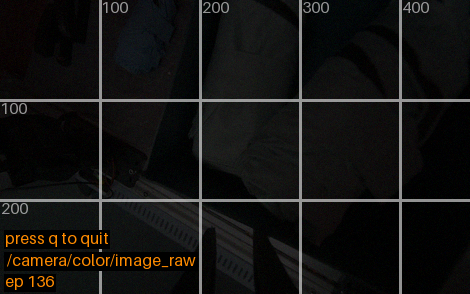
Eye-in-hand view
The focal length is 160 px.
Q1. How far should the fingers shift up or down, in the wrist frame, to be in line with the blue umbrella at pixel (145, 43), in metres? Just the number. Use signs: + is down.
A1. -0.106

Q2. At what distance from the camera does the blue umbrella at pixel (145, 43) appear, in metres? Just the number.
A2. 0.288

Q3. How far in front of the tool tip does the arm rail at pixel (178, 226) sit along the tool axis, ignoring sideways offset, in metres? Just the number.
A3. 0.162

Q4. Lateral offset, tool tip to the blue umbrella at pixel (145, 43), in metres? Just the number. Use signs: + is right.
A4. -0.155

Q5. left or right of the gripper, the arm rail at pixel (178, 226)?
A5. left

